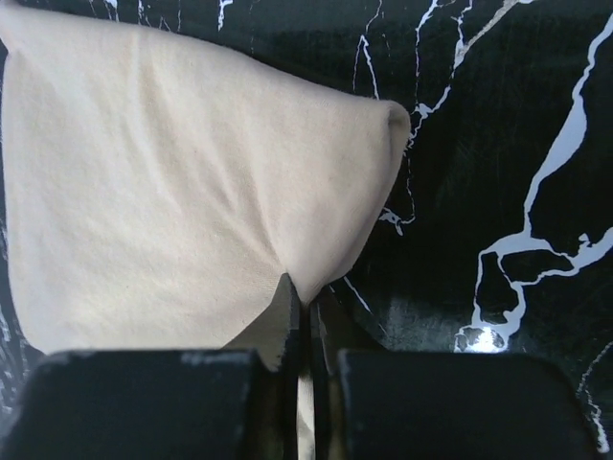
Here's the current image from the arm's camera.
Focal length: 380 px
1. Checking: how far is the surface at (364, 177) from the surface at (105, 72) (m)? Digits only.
0.130
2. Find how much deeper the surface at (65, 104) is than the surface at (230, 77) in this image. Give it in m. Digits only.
0.049
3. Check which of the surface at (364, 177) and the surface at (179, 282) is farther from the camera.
surface at (179, 282)
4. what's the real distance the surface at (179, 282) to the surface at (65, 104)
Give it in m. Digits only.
0.108
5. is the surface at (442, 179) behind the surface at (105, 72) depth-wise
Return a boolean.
false
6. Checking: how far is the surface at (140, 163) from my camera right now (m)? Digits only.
0.171
